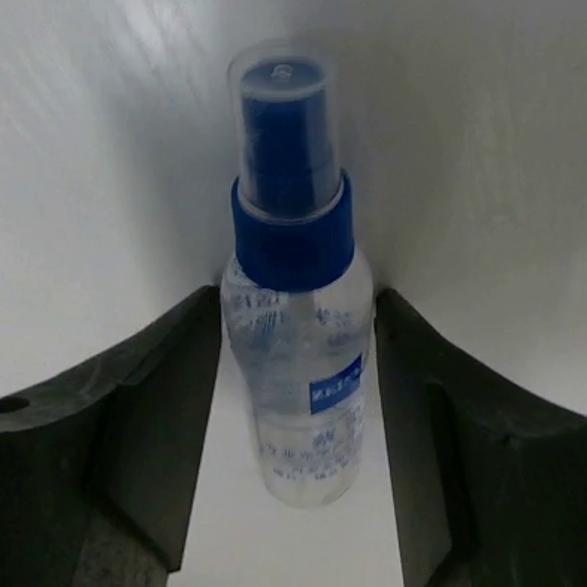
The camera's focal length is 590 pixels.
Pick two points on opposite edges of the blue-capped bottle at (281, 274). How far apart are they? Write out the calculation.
True size ≈ 3.1 cm
Edges: (224, 274), (369, 274)
Apparent size = 369 - 224 = 145 px
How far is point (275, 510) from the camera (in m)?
0.247
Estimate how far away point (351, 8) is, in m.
0.097
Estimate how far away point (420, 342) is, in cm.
10.4
